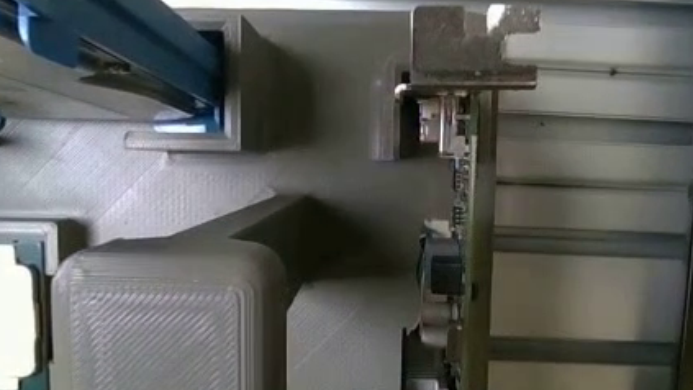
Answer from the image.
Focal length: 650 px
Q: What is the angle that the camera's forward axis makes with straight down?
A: 2°
